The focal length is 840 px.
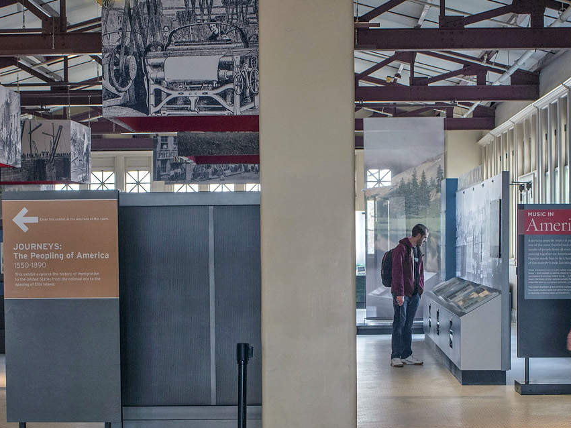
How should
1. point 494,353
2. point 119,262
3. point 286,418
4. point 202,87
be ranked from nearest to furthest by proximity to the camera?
point 286,418 → point 119,262 → point 202,87 → point 494,353

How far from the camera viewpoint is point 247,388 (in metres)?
5.88

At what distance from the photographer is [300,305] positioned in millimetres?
4752

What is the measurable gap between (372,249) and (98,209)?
27.4ft

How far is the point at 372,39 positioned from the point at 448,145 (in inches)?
561

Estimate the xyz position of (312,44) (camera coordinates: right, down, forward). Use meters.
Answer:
(0.15, -0.95, 4.73)

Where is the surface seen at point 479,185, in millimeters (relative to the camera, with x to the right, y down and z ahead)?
(2393, -352, 10273)

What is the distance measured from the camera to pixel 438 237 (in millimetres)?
12443

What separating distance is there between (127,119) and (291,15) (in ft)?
9.91

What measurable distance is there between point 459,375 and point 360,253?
15.7m

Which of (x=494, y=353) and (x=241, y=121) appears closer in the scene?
(x=241, y=121)

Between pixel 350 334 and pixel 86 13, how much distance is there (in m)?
13.5

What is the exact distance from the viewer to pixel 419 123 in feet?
42.2

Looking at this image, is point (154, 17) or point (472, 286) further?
point (472, 286)

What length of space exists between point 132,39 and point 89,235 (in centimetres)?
237

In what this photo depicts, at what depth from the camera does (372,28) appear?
12328 mm

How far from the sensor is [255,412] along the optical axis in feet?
19.2

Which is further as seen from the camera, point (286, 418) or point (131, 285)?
point (131, 285)

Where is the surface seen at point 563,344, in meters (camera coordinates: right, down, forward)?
(2.84, 1.33, 8.48)

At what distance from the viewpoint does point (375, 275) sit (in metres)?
13.7

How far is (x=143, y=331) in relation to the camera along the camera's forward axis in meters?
5.96

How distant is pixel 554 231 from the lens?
848 centimetres

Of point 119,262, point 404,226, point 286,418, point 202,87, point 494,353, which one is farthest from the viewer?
point 404,226
